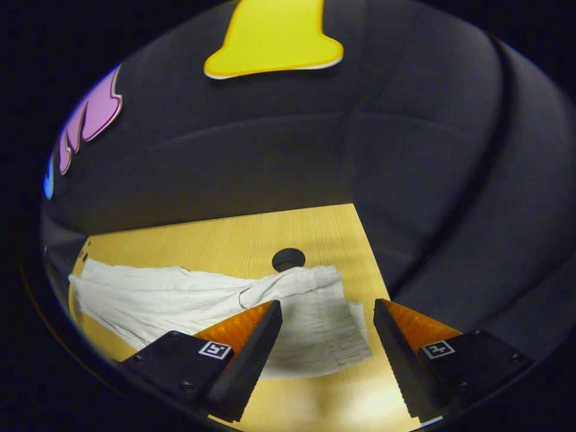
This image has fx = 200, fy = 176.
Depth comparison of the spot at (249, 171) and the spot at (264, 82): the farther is the spot at (249, 171).
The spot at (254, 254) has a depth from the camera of 12.7 inches.
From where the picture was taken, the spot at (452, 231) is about 11.0 inches away.
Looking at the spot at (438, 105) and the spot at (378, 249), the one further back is the spot at (378, 249).
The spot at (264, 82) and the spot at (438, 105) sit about 9.4 inches from each other.
